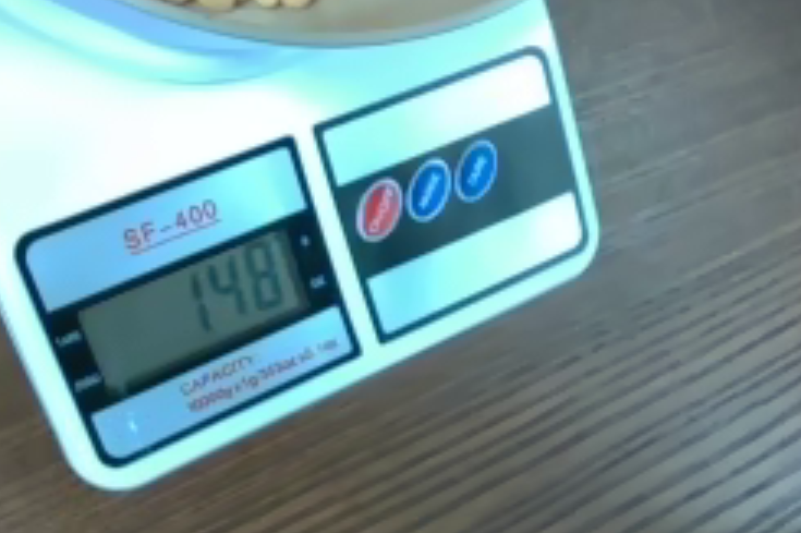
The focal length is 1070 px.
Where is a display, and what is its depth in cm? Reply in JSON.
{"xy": [174, 322], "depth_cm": 24.0}
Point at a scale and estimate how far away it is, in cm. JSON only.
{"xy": [259, 214], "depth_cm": 24.4}
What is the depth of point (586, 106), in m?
0.303
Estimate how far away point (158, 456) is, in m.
0.244
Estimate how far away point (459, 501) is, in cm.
29.4
